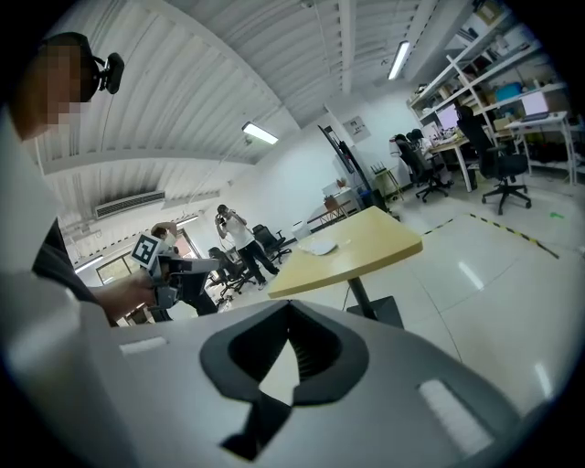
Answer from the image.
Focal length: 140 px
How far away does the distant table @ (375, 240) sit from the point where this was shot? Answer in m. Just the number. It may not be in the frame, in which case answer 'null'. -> 0.47
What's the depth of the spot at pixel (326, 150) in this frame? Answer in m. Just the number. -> 3.27
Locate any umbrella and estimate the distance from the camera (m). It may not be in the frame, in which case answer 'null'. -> null
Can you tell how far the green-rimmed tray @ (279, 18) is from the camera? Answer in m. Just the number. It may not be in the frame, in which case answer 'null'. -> null
